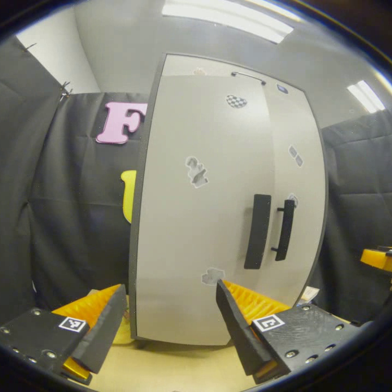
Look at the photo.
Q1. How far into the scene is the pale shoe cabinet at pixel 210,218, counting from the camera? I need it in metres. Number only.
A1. 0.357

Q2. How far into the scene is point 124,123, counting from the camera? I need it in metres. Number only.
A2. 0.917

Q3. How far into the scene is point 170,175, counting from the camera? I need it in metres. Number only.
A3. 0.352

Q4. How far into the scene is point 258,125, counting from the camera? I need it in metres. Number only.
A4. 0.386

